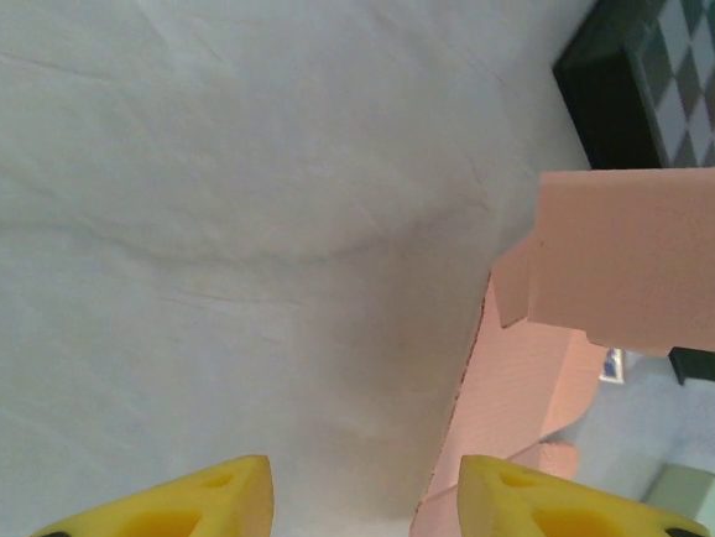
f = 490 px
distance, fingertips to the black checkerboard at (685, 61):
37.9 cm
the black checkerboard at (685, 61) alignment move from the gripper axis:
right: 22.2 cm; up: 7.4 cm
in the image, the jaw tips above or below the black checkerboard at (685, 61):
below
